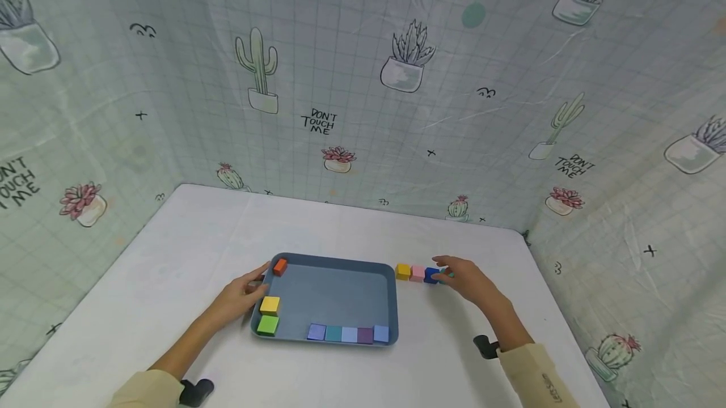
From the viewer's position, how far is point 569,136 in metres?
0.612

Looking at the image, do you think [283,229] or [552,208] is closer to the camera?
[283,229]

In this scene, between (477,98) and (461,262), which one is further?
(477,98)

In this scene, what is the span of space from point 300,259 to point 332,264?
0.248 feet

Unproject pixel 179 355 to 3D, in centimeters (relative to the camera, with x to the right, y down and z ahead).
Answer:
(-25.8, 23.0, 36.9)

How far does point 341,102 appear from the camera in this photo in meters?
0.536

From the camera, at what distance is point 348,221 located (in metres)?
0.738

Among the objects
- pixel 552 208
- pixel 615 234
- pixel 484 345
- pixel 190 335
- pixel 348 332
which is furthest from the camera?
pixel 552 208

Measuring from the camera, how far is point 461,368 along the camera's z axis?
50.3 cm

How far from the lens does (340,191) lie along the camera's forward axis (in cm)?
73.2

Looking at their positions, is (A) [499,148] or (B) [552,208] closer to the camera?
(A) [499,148]

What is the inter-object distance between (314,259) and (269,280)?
0.109 m

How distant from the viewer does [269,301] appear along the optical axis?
504mm

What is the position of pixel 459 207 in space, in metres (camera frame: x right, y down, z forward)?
(0.269, 0.004, 0.769)

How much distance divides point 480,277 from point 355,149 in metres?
0.397

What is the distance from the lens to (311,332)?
49.8 cm

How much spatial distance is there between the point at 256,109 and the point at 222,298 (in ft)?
1.340

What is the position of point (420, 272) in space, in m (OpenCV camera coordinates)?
(0.130, 0.176, 0.634)

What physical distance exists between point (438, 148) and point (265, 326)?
54.4 cm

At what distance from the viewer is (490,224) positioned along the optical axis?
821 mm

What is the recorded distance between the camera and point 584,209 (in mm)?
664

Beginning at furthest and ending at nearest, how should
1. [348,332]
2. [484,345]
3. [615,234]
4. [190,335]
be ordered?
[615,234]
[348,332]
[484,345]
[190,335]

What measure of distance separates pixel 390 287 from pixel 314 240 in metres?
0.218
